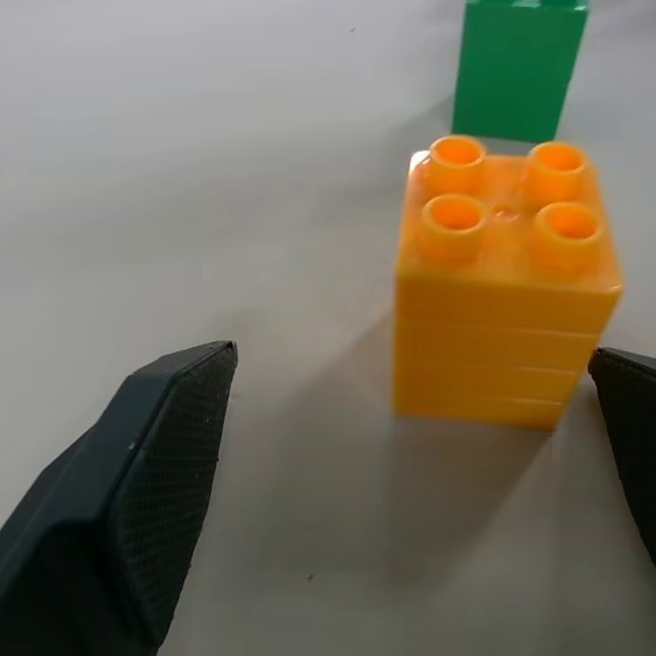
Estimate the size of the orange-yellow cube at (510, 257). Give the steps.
Actual size ≈ 4.8 cm
Endpoints: (493, 421), (521, 158)
Size in pixels = √((521 − 493)² + (421 − 158)²) = 264 px
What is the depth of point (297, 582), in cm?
8.6
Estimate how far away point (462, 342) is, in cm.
8.7
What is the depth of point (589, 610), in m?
0.082
